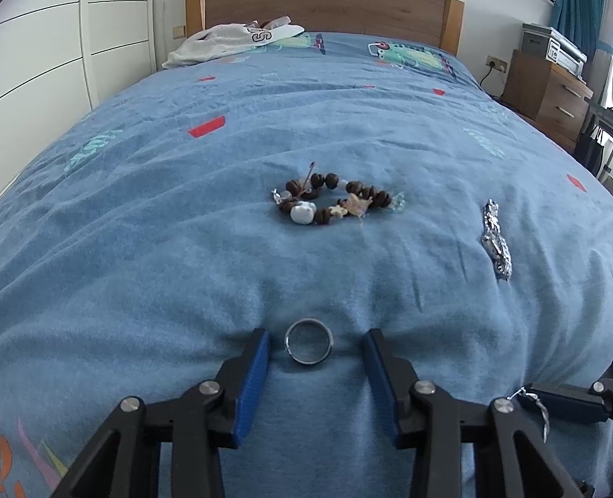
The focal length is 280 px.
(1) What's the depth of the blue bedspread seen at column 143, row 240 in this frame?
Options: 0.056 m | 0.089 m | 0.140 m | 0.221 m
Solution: 0.140 m
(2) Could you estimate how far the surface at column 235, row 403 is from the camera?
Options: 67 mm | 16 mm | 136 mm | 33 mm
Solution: 67 mm
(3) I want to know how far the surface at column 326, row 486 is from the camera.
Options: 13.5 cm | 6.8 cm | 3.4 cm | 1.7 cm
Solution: 6.8 cm
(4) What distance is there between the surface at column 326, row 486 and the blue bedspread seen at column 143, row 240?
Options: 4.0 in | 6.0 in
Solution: 6.0 in
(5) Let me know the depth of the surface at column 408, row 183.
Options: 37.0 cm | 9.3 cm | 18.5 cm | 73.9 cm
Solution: 18.5 cm
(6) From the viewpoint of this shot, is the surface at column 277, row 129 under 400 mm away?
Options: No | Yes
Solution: Yes
